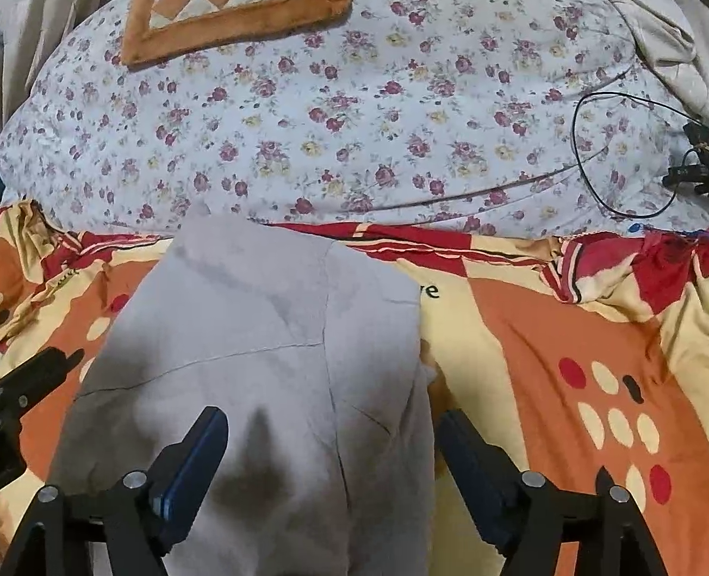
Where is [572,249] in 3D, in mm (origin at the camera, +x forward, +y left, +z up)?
(357, -276, 54)

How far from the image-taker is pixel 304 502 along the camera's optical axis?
10.4cm

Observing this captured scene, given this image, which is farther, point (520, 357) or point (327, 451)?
point (520, 357)

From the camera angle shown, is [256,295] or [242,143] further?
[242,143]

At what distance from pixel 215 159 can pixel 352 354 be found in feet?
1.28

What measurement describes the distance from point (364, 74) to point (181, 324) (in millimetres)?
414

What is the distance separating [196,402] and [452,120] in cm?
43.4

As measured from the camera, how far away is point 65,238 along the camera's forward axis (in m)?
0.45

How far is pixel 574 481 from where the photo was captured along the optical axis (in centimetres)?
15.4

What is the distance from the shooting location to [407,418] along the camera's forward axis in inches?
5.79

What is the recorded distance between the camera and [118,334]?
19.1 cm

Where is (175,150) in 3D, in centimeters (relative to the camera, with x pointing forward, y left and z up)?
(42.3, 26.3, 21.5)

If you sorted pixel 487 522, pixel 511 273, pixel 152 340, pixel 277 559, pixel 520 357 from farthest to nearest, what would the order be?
pixel 511 273 → pixel 520 357 → pixel 152 340 → pixel 277 559 → pixel 487 522

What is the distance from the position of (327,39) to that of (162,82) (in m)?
0.27

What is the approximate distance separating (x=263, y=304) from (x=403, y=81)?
0.40 metres

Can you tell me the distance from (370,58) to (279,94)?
0.14 m

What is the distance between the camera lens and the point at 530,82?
1.257 ft

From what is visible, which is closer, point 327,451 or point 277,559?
point 277,559

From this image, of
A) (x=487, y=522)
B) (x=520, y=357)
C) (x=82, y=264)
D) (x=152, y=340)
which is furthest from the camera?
(x=82, y=264)

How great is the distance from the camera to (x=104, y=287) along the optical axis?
1.107 ft

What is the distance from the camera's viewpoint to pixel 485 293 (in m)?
0.32

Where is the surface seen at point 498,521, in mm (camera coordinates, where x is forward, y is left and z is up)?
(59, -35, -53)

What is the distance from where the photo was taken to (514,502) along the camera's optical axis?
0.197 feet
